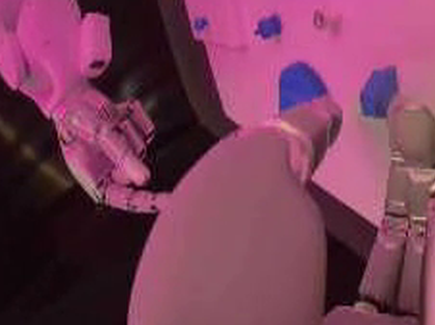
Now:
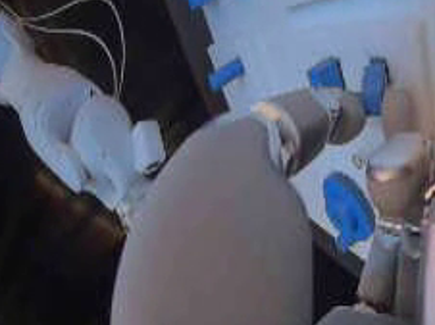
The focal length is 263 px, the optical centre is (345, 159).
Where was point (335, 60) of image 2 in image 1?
out of view
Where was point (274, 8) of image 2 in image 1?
out of view
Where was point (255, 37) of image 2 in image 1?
out of view
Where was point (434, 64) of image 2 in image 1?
out of view
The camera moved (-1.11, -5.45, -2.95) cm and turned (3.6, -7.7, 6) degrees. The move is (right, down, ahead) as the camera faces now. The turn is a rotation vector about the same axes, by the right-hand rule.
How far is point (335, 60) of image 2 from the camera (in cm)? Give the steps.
Match in image 1: out of view, so can't triangulate
Estimated depth ≈ 15.2 cm
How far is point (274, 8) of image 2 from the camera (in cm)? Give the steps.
Match in image 1: out of view, so can't triangulate
Estimated depth ≈ 18.1 cm
